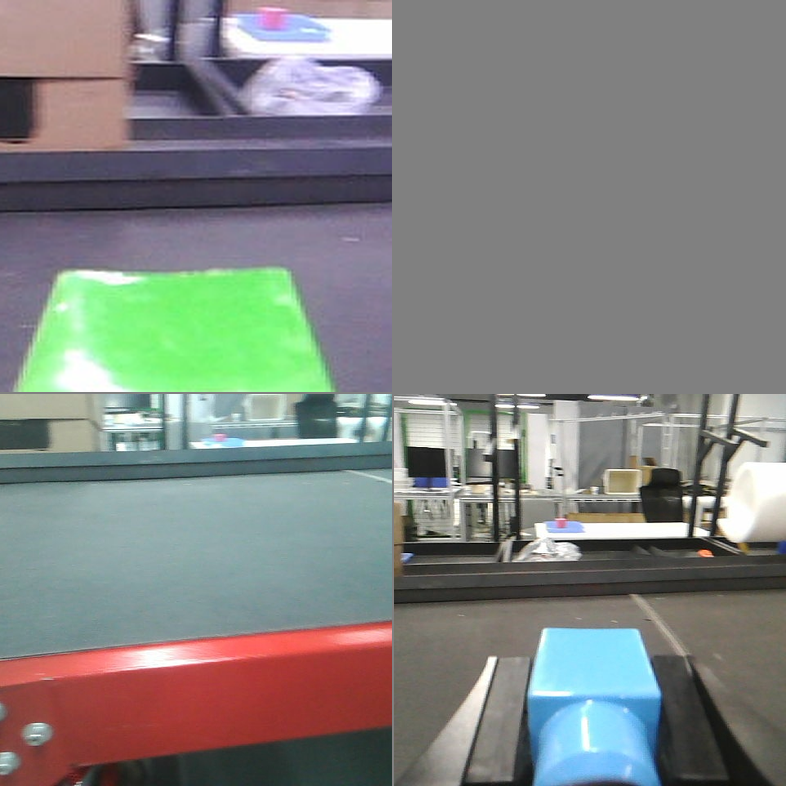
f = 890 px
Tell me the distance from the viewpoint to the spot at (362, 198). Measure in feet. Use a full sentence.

The image puts the spot at (362, 198) at a depth of 3.7 ft.

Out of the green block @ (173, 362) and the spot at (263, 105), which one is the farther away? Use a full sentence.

Of the green block @ (173, 362) and the spot at (263, 105), the more distant from the viewpoint is the spot at (263, 105).

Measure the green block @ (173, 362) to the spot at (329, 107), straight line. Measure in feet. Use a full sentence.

The straight-line distance between the green block @ (173, 362) and the spot at (329, 107) is 5.4 ft.

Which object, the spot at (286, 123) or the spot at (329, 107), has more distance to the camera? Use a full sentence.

Comparing the spot at (329, 107) and the spot at (286, 123), the more distant object is the spot at (329, 107).

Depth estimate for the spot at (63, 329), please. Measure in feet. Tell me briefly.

The spot at (63, 329) sits 0.3 ft from the camera.

